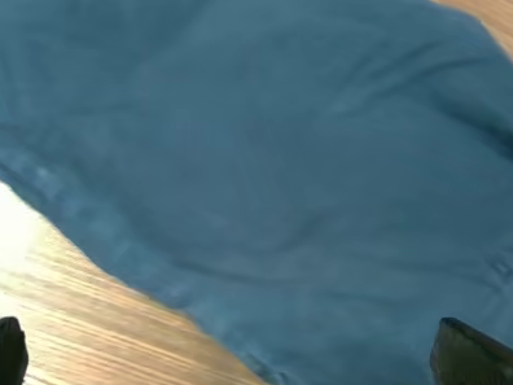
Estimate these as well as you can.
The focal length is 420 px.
Q1. left/right distance from the fingertips to the dark blue garment at <273, 130>
Report lengths in metres.
A1. Right 0.026 m

Q2. Advance the TCP 0.4 m along its approach direction: would it remain short of the dark blue garment at <273, 130>?
A2. Nope

